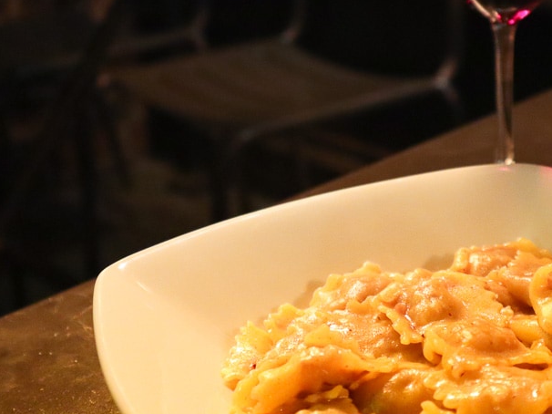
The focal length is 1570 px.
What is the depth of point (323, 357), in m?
0.551
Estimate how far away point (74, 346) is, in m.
0.631
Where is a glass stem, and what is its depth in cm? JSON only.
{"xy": [504, 89], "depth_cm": 70.6}
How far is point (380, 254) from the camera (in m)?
0.641
